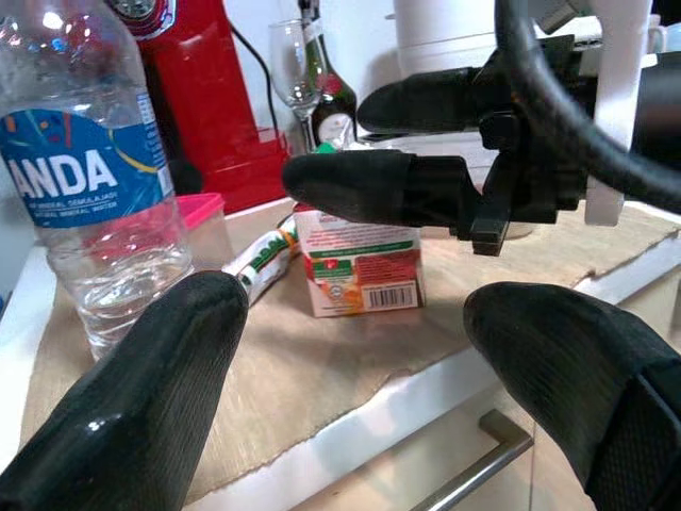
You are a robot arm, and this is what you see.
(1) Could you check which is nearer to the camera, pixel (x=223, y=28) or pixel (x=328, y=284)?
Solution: pixel (x=328, y=284)
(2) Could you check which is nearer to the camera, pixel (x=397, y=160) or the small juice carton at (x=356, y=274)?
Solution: pixel (x=397, y=160)
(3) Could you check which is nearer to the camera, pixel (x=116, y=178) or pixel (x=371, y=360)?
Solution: pixel (x=116, y=178)
